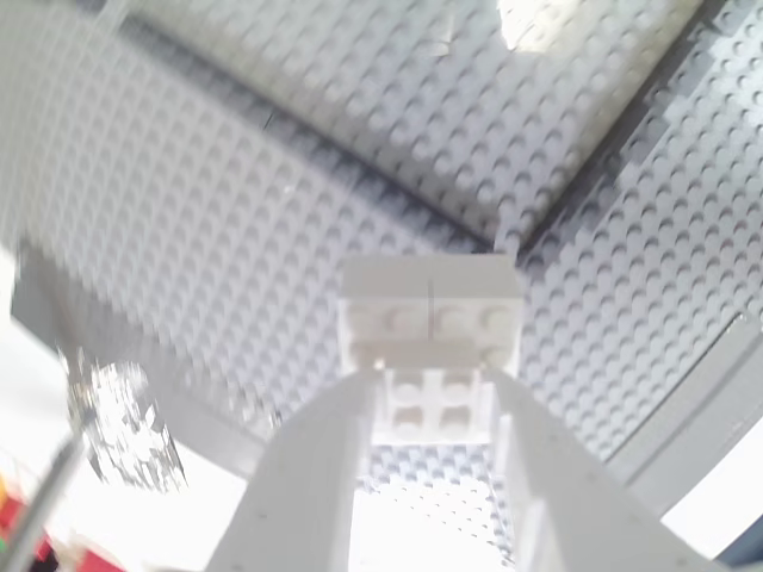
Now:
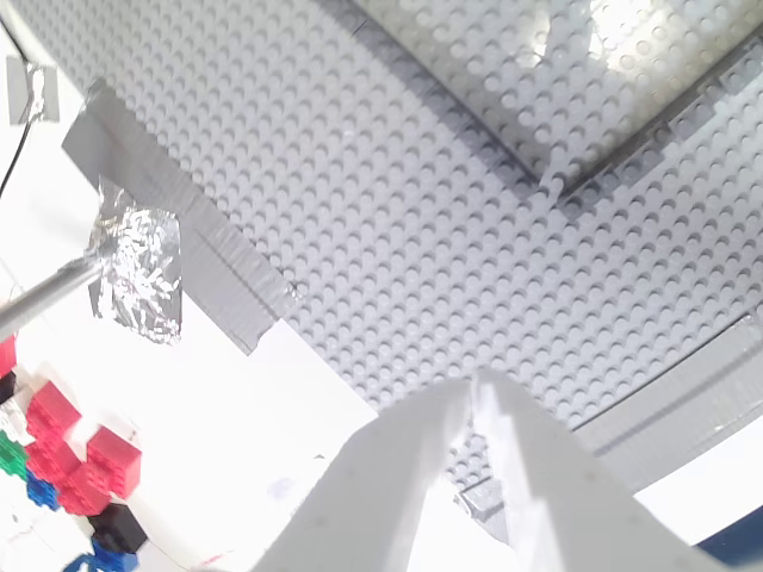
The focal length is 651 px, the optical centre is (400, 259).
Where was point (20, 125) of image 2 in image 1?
out of view
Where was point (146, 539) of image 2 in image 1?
out of view
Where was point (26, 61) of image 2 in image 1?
out of view
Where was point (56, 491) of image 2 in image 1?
out of view
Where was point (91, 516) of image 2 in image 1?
out of view
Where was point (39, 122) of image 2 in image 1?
out of view
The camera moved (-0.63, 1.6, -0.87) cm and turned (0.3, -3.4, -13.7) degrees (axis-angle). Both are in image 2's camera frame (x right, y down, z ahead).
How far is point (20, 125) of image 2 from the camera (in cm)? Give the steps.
Same point in image 1: out of view, so can't triangulate
Depth by eye ≈ 28.2 cm
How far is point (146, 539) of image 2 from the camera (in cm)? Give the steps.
Same point in image 1: out of view, so can't triangulate
Depth by eye ≈ 38.0 cm
